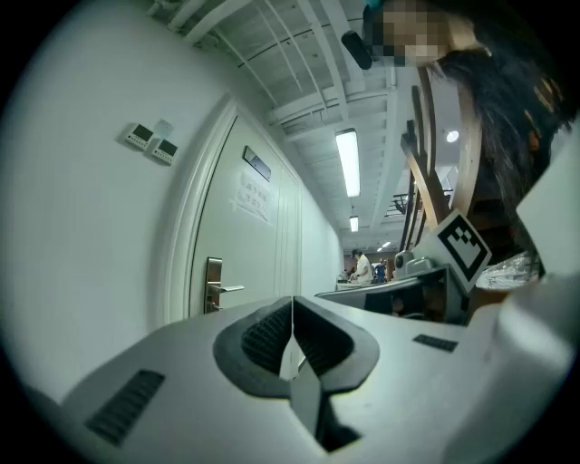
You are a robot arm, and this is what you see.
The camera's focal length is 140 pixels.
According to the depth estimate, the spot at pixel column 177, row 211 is 0.395 m from the camera.
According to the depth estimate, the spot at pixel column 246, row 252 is 0.723 m from the camera.
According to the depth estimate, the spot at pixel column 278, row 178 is 1.134 m from the camera.
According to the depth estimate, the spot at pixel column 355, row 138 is 1.095 m from the camera.
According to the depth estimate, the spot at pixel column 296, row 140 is 1.562 m from the camera.
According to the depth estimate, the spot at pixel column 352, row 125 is 1.071 m from the camera.
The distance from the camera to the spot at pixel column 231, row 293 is 0.589 m.
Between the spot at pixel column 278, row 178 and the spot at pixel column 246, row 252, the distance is 0.719 m.
